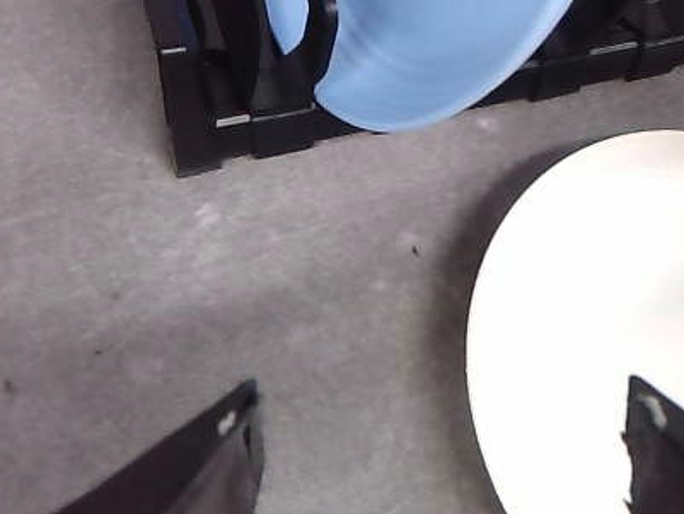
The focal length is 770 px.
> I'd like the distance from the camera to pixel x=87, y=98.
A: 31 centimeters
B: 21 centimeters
A: 31 centimeters
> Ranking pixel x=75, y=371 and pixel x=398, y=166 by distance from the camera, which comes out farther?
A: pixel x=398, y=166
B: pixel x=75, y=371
A: pixel x=398, y=166
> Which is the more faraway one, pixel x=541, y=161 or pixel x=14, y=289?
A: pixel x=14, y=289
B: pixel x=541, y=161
B: pixel x=541, y=161
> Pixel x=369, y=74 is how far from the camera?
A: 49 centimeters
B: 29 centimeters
B: 29 centimeters
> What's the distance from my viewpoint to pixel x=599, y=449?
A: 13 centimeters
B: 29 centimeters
B: 29 centimeters
